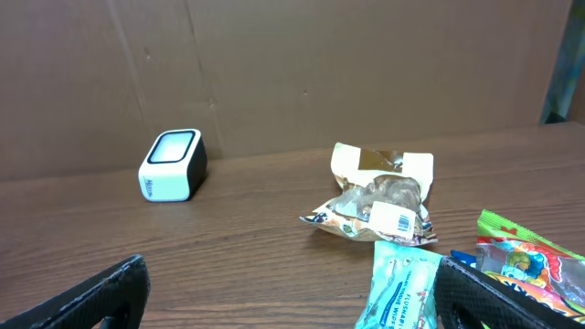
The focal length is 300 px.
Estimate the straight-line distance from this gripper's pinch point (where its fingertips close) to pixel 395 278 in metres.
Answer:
0.21

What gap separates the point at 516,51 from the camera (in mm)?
557

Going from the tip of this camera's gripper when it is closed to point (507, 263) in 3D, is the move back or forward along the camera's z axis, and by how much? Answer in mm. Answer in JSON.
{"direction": "forward", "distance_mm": 165}

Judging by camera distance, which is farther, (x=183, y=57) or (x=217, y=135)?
(x=217, y=135)

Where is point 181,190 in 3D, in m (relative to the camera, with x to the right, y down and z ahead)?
(-0.182, 0.046, 0.498)

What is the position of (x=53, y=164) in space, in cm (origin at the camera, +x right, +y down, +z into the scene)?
(-54.9, 0.4, 68.2)

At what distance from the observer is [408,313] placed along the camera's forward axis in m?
0.23

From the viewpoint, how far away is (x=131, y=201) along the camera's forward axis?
1.730ft

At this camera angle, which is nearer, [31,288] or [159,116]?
[31,288]

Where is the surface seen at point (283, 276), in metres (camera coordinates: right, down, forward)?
(-0.006, 0.126, 0.328)

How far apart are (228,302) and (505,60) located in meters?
0.64

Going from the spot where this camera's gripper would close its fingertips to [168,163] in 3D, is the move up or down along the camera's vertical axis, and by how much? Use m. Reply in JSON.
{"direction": "up", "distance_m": 0.035}

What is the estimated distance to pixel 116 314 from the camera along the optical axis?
81mm

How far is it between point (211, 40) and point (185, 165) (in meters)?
0.25

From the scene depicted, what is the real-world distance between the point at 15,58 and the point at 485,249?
84.6 cm

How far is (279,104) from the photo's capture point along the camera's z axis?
0.61m

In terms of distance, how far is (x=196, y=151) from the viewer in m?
0.53

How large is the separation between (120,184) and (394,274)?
549 mm

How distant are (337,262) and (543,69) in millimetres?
579

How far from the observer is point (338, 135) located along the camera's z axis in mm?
633

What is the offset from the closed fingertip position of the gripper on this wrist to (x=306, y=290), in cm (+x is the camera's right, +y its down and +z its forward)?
(1.8, 9.8, 21.3)

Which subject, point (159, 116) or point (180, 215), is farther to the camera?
point (159, 116)

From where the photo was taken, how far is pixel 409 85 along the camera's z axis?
1.923 feet

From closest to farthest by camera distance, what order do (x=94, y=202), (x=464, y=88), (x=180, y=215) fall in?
(x=180, y=215) → (x=94, y=202) → (x=464, y=88)

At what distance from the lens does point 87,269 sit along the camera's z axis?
0.38 metres

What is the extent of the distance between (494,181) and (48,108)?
854 mm

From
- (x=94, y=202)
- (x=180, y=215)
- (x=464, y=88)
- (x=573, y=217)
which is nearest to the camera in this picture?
(x=573, y=217)
